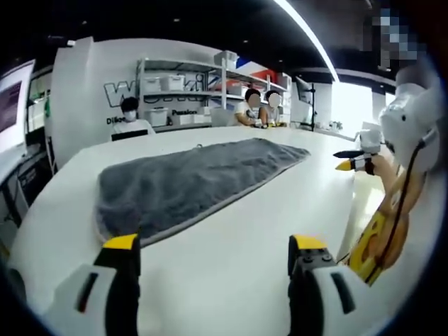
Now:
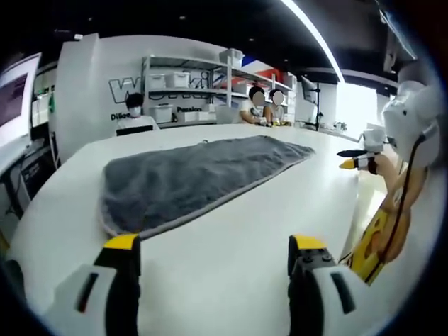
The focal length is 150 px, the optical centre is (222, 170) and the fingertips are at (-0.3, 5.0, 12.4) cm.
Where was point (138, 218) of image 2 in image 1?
[132, 228]
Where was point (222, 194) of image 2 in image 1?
[215, 202]
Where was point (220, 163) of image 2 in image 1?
[213, 169]
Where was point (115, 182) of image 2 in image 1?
[110, 190]
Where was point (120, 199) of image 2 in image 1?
[115, 208]
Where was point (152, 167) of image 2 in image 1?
[147, 174]
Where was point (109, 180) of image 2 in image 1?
[104, 188]
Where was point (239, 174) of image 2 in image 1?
[233, 179]
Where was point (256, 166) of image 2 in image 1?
[250, 171]
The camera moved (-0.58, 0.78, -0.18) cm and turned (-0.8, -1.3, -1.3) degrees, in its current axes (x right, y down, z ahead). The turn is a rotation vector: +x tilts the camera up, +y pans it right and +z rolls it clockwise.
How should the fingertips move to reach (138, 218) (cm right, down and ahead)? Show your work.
In image 1: (132, 228)
Lens distortion: too large to triangulate
Estimated depth ≈ 16.7 cm
Right of the camera ≈ -11.0 cm
Down from the camera ≈ 6.2 cm
From the fingertips = (right, down, depth) - fingertips = (-11.0, 6.2, 16.7) - (-0.3, 5.0, 12.4) = (-10.7, 1.2, 4.3) cm
Would closing now pinch that exact spot? no
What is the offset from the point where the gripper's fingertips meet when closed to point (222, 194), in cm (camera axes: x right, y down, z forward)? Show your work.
In image 1: (215, 202)
Lens distortion: small
Corrected for the turn = (215, 202) rotated by (0.8, 1.3, 1.3) degrees = (218, 200)
Disparity in y = 200 - 194 = 6 px, too small to triangulate
Estimated depth ≈ 24.0 cm
Right of the camera = (x - centre x) × depth / focal length = (222 - 222) × 24.0 / 150 = 0.0 cm
Down from the camera = (y - centre y) × depth / focal length = (194 - 170) × 24.0 / 150 = 3.8 cm
From the fingertips = (right, down, depth) - fingertips = (0.0, 3.8, 24.0) - (-0.3, 5.0, 12.4) = (0.3, -1.2, 11.6) cm
Would closing now pinch that exact spot? no
